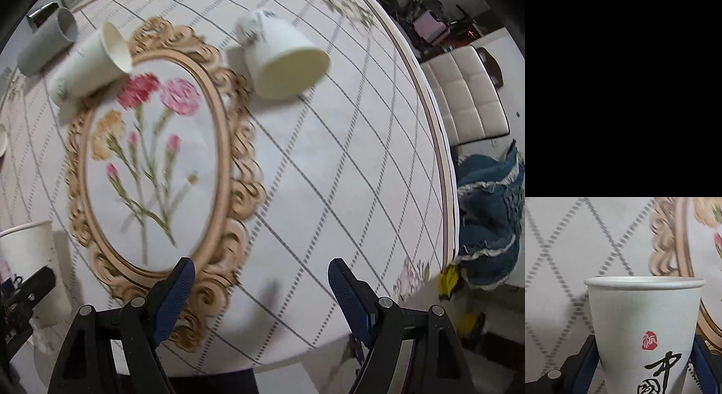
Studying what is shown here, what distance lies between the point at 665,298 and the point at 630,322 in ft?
0.063

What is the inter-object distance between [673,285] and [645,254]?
94mm

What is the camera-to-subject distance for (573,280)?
0.165 metres

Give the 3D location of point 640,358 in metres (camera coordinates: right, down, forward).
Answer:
(0.008, 0.031, 0.086)

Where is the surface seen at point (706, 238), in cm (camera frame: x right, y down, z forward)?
(8.2, -5.7, 16.5)

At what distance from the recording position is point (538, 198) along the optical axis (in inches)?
6.14

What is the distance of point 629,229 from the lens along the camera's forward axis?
0.162 meters

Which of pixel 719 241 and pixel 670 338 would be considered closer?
pixel 670 338

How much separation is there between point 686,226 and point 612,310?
0.127m

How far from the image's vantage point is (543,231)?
0.524 ft

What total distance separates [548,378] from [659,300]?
0.062 meters

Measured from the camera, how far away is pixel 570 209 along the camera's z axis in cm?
15.8

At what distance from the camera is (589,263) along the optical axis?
16.4 centimetres

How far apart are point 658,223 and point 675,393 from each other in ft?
0.469

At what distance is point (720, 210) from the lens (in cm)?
16.2

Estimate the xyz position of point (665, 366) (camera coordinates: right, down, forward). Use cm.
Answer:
(2.1, 3.6, 8.7)

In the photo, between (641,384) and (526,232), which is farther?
(526,232)

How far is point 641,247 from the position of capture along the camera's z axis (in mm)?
164

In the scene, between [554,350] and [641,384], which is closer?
[641,384]

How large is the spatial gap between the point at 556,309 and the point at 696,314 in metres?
0.127

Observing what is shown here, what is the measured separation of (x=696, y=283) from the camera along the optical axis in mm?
81
